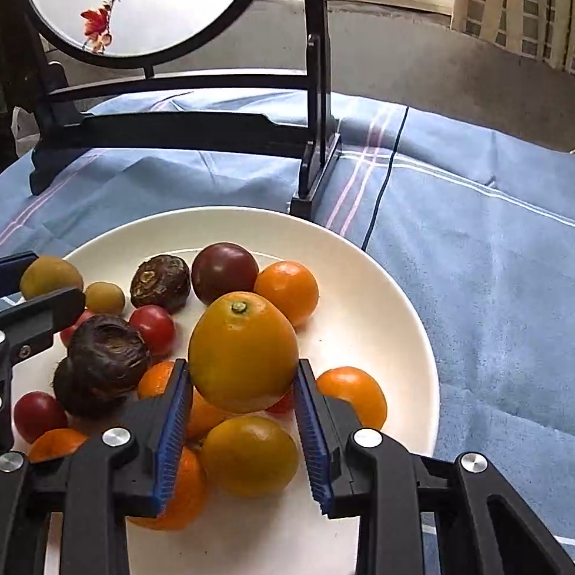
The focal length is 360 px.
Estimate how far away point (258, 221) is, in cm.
25.0
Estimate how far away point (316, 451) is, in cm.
8.0
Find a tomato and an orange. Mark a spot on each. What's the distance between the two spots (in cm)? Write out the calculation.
Tomato: pixel (154, 324), depth ~ 19.7 cm
Orange: pixel (285, 282), depth ~ 19.7 cm
Difference across the image ~ 7.6 cm
Depth difference = 19.7 - 19.7 = 0.0 cm
Distance = sqrt(difference across the image**2 + depth difference**2) = sqrt(7.6**2 + 0.0**2) = 7.6 cm
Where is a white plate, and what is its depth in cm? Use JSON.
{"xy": [248, 563], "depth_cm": 12.1}
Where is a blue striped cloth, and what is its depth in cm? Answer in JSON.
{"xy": [540, 277], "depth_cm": 21.9}
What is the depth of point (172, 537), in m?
0.14
